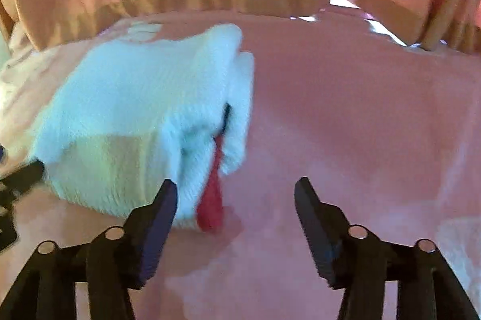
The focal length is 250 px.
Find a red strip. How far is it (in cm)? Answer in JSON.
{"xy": [213, 194], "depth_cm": 18.3}
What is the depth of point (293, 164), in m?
0.232
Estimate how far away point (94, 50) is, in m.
0.283
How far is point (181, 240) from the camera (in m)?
0.185
